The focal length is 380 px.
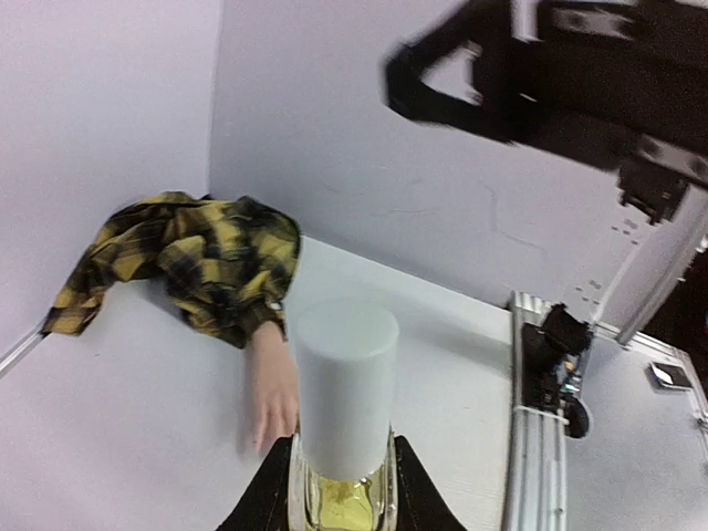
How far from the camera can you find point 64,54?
0.371 metres

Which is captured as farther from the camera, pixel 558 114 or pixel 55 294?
pixel 55 294

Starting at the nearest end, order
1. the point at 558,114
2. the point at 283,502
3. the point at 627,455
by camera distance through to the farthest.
1. the point at 283,502
2. the point at 558,114
3. the point at 627,455

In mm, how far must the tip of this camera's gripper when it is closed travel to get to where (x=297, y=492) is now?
31

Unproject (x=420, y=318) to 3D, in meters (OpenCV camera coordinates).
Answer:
(0.140, 0.108, 0.672)

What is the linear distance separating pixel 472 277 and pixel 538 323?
172 mm

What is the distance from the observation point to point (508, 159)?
2.047ft

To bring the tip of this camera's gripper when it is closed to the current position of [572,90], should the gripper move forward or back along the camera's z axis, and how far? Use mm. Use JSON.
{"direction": "forward", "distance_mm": 24}

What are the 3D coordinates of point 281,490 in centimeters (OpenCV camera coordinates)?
(-1.2, 4.6, 6.4)

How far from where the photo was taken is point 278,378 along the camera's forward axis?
1.502ft

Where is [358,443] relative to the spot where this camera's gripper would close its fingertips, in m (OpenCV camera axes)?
(0.002, -0.020, -0.033)

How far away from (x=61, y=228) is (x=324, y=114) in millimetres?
521

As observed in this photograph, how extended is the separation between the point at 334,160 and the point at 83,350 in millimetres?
572

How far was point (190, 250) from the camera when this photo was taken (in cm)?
53.9

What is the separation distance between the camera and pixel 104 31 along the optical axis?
416 millimetres

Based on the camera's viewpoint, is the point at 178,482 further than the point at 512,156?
No

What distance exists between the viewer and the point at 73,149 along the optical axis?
46.1cm

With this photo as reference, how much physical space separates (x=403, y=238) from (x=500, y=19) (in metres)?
0.673

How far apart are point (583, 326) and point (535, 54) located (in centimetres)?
50.5

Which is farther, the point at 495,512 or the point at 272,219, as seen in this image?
the point at 272,219

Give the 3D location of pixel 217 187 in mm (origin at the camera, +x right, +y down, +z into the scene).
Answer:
(-308, -174, 872)

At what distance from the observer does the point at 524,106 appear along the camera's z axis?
0.135 m

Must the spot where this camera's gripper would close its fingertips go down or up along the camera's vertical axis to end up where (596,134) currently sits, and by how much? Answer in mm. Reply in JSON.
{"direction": "up", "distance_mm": 100}

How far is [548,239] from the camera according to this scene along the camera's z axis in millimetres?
669

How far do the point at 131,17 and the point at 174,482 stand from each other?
666 mm

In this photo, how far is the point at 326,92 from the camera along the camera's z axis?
2.202ft

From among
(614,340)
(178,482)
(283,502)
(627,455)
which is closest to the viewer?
(283,502)
